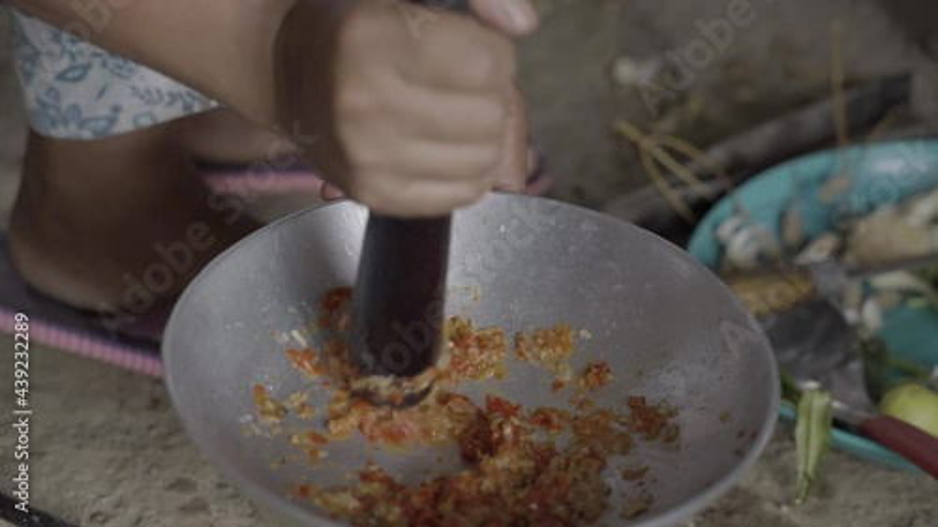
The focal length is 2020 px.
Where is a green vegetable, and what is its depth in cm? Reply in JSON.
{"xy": [811, 437], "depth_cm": 104.1}
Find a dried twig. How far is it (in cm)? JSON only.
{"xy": [839, 83], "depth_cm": 140.0}
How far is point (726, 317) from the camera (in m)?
0.92
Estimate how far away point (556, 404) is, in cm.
94.2
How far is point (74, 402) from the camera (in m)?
1.10
